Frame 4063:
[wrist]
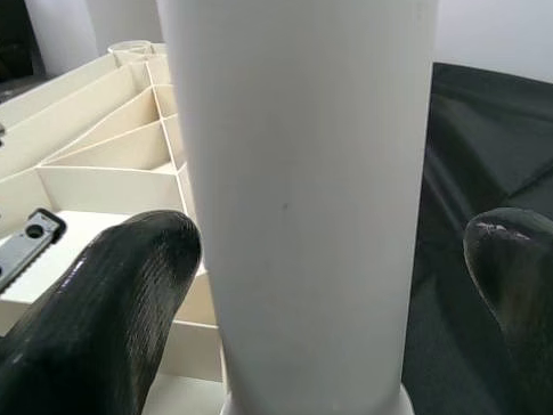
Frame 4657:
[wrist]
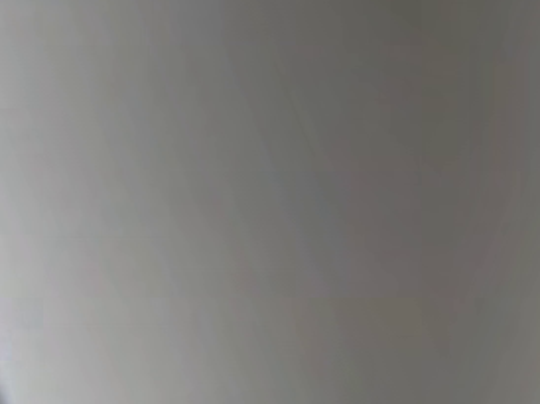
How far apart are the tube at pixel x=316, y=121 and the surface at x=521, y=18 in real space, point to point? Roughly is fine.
12 millimeters.
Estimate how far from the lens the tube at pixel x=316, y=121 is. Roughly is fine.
45 millimeters.
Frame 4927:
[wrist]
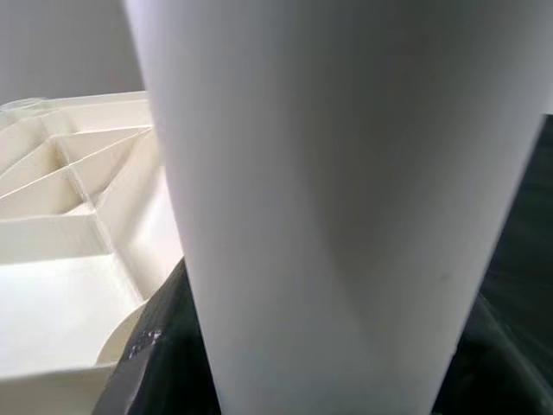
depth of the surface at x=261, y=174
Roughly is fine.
47 millimeters.
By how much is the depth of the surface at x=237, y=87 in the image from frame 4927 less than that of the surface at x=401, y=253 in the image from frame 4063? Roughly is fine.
32 millimeters.
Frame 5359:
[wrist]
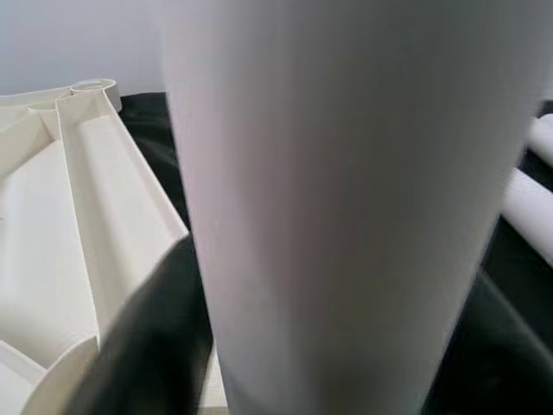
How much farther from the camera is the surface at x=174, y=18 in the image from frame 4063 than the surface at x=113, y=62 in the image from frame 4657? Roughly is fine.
22 millimeters.
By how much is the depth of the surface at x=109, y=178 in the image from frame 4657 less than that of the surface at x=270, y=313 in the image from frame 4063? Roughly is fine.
28 millimeters.
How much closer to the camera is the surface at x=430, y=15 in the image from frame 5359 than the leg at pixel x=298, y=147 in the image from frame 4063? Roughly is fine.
28 millimeters.
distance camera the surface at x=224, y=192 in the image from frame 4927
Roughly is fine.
50 millimeters.
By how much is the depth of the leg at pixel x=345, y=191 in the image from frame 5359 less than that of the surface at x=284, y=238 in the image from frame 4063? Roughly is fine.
23 millimeters.
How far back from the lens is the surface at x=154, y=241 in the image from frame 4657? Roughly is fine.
50 millimeters.
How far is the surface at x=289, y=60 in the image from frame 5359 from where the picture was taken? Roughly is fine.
40 millimeters.
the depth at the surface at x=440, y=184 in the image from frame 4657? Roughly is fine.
46 millimeters.
